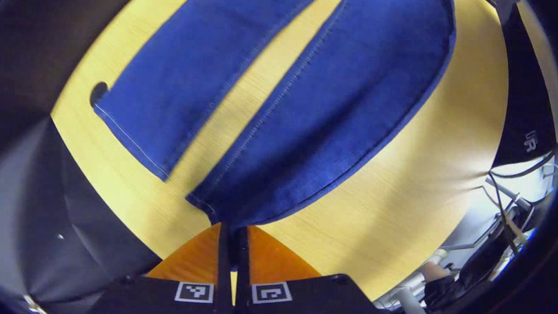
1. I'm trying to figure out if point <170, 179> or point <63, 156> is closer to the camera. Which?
point <170, 179>
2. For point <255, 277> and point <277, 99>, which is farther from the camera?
point <277, 99>
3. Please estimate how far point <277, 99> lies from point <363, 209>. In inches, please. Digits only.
7.4
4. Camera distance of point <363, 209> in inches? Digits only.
10.1
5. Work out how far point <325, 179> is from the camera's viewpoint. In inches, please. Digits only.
9.8
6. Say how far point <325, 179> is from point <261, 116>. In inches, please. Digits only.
4.5
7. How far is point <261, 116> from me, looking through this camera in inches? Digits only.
10.3
